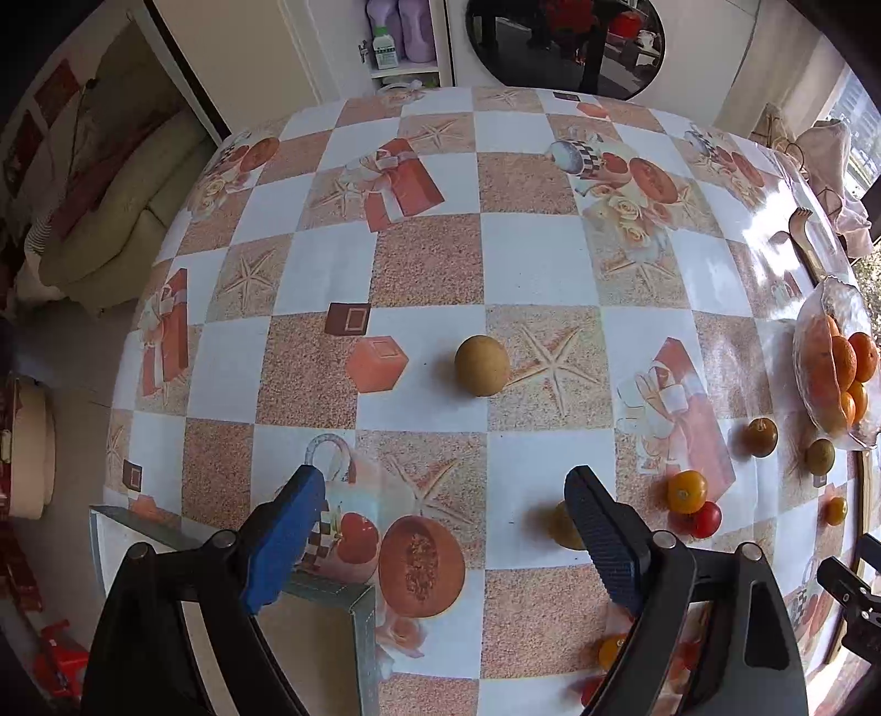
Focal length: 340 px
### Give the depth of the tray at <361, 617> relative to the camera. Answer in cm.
11 cm

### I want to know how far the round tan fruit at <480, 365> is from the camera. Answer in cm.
14 cm

